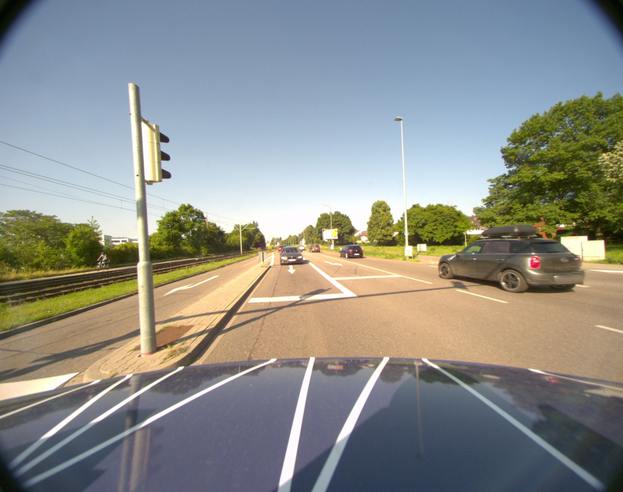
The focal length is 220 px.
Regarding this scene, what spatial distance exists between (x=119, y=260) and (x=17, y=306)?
24565 millimetres

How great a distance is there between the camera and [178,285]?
10.7m

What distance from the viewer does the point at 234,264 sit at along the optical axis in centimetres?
2184

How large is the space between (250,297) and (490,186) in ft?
157

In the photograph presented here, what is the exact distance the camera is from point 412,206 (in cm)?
5783

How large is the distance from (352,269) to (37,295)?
50.8 ft

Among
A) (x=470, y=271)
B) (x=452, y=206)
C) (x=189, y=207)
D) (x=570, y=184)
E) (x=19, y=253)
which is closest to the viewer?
(x=470, y=271)

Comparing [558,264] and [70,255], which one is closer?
[558,264]

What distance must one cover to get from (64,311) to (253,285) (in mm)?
5370

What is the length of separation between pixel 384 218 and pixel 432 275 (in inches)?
2378

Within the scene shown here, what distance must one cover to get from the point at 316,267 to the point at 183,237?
1498 inches

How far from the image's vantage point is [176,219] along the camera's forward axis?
40427 mm

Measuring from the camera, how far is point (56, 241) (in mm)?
61437

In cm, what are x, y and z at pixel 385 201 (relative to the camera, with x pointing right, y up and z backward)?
(2358, 1522, -7067)

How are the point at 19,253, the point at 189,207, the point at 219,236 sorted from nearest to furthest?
the point at 19,253, the point at 189,207, the point at 219,236

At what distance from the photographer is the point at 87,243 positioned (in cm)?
2376

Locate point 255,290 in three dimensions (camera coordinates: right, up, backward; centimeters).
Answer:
(-216, -159, -822)

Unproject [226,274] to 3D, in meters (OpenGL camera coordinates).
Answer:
(-5.38, -1.63, -13.65)

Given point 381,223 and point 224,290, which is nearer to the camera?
point 224,290

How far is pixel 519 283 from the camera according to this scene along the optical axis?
6.05 metres

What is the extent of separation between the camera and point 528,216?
35.2 metres

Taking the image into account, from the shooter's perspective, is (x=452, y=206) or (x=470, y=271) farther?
(x=452, y=206)

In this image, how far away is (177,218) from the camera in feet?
133
